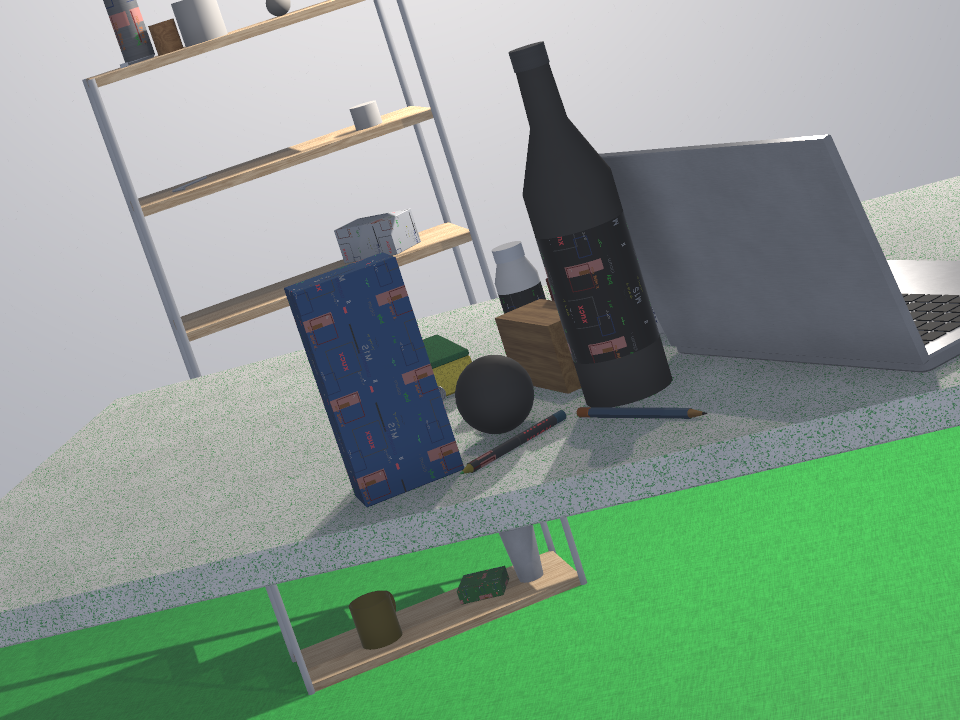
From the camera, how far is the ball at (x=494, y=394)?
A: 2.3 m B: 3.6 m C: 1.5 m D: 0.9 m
C: 1.5 m
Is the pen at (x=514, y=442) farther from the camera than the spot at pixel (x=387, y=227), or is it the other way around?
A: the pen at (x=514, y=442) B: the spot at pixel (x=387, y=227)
B: the spot at pixel (x=387, y=227)
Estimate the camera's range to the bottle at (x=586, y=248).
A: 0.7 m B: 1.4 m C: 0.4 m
B: 1.4 m
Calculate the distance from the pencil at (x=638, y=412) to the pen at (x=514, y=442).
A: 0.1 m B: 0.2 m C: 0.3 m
A: 0.1 m
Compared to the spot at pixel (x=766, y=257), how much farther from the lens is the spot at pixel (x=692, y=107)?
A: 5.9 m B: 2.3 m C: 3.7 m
C: 3.7 m
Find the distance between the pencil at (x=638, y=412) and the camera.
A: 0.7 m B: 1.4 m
B: 1.4 m
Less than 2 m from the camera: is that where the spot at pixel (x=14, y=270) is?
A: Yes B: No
B: No
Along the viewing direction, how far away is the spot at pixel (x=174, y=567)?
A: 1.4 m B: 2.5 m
A: 1.4 m
